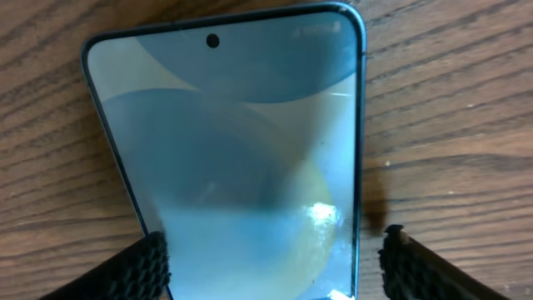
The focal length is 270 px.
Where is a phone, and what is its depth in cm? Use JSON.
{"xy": [228, 92], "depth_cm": 7.3}
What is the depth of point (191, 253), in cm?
9.8
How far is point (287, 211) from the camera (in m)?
0.09
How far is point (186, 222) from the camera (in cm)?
9.2
